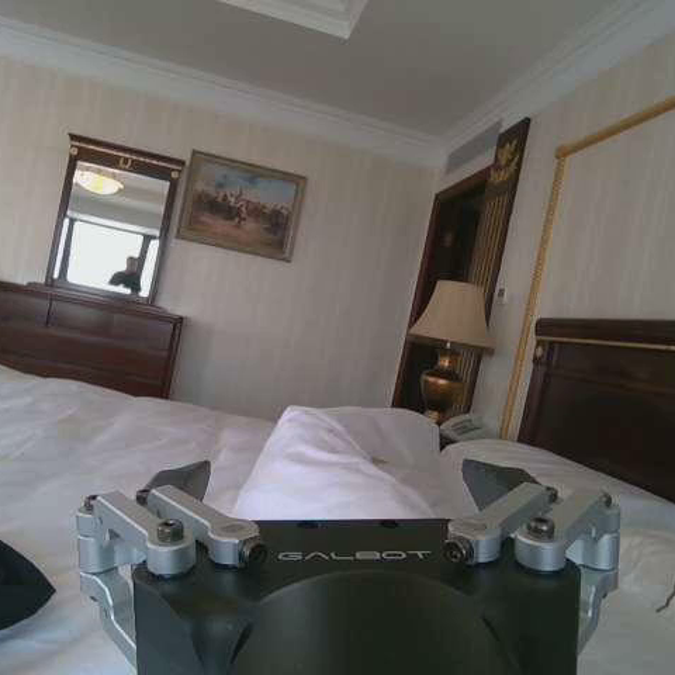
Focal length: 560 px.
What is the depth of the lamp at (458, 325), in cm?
269.9
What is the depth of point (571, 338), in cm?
207.4
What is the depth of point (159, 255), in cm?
364.4
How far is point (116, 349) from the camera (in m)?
3.227
